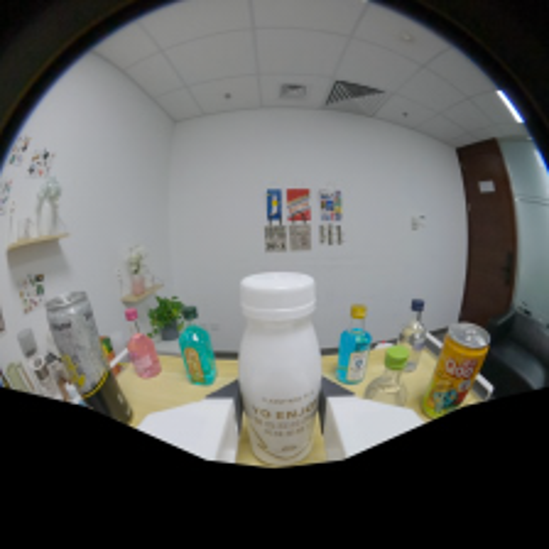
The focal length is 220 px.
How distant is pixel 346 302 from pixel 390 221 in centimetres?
93.9

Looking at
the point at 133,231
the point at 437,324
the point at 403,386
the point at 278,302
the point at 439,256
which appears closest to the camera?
the point at 278,302

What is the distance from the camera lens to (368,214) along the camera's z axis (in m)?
1.865

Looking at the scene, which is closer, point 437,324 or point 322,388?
point 322,388

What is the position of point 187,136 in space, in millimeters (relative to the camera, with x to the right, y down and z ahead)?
(-890, -1433, 1704)

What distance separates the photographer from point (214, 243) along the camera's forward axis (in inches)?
75.23

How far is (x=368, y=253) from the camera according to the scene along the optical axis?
193.4 cm

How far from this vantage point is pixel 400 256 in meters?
1.942

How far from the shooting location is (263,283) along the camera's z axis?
0.097 metres

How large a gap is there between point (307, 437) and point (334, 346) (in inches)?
86.46

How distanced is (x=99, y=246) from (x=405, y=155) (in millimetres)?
2846

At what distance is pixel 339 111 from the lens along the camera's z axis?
5.451 ft

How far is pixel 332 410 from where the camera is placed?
0.264ft

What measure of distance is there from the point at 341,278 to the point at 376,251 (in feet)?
1.460

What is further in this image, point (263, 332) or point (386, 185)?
point (386, 185)

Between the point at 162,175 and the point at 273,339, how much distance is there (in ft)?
6.914

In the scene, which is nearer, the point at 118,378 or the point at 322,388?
the point at 322,388

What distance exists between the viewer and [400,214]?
6.113ft

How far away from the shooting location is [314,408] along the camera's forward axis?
0.105m

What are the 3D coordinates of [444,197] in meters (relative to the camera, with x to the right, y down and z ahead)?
(2.055, -0.953, 1.816)

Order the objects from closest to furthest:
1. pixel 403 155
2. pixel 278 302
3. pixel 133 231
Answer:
pixel 278 302 < pixel 133 231 < pixel 403 155

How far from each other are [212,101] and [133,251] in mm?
1527

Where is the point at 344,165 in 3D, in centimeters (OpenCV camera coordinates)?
(66.7, -106.1, 178.0)
